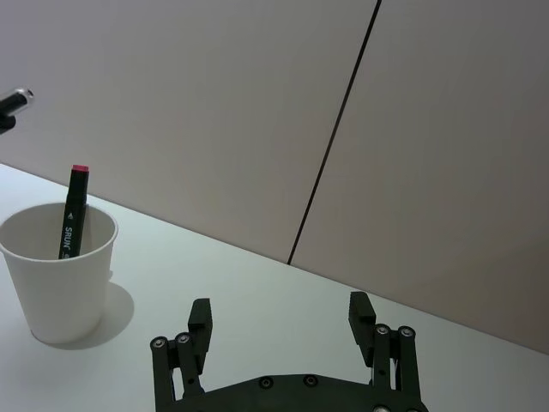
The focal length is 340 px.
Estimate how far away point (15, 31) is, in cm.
49.5
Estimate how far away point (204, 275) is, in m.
0.496
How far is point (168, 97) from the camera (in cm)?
49.7
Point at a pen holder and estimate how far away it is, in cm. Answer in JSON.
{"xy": [56, 292], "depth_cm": 30.7}
